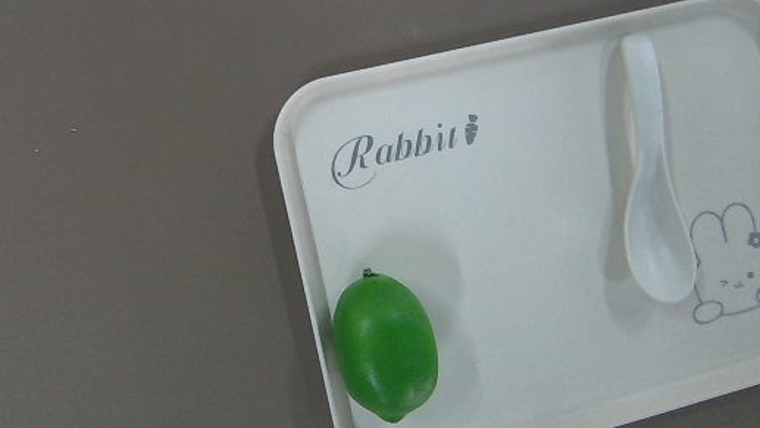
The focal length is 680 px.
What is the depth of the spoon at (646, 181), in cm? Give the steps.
Actual span ≈ 14.6 cm
Edge pixels: (620, 45), (670, 302)
Span in pixels = √((670 − 620)² + (302 − 45)²) = 262 px
Distance = focal length × actual span / span in pixels = 680 × 14.6 / 262 = 37.9 cm
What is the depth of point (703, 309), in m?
0.40
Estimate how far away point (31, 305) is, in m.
0.36
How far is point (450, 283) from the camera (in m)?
0.38
